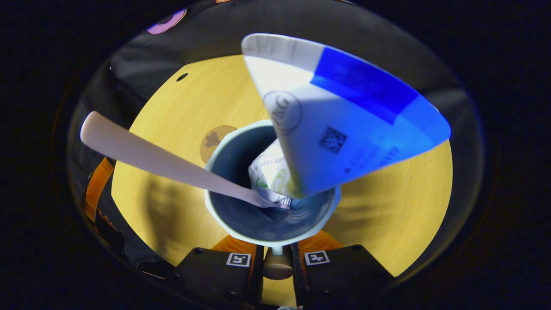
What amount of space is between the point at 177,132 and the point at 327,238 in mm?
341

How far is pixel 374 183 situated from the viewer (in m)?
0.173

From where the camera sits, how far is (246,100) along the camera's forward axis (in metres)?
0.248

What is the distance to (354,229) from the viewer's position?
15.7cm

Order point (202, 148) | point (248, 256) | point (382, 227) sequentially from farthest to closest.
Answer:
point (202, 148) > point (382, 227) > point (248, 256)

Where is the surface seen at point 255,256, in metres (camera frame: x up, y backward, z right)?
(-0.070, -0.066, -0.013)

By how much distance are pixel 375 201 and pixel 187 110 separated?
440 mm

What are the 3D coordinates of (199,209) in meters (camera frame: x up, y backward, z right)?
(-0.098, -0.193, -0.130)

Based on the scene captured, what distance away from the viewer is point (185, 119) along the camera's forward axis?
258mm

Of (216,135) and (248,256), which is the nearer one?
(248,256)

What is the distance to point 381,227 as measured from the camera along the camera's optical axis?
0.485ft

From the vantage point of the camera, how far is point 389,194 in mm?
163

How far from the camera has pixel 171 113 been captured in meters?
0.277

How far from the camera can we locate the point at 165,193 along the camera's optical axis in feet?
0.677

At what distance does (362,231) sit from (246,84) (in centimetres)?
38.6

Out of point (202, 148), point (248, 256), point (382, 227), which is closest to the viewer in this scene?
point (248, 256)

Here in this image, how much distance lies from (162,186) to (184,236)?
0.414ft

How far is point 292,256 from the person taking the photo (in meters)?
0.069

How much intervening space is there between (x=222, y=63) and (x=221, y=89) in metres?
0.173

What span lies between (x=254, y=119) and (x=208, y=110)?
11.6 centimetres

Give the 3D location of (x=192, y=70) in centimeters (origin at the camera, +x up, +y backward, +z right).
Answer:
(36.3, -33.6, -30.6)

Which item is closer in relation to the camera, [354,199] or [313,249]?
[313,249]

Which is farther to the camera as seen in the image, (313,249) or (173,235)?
(173,235)
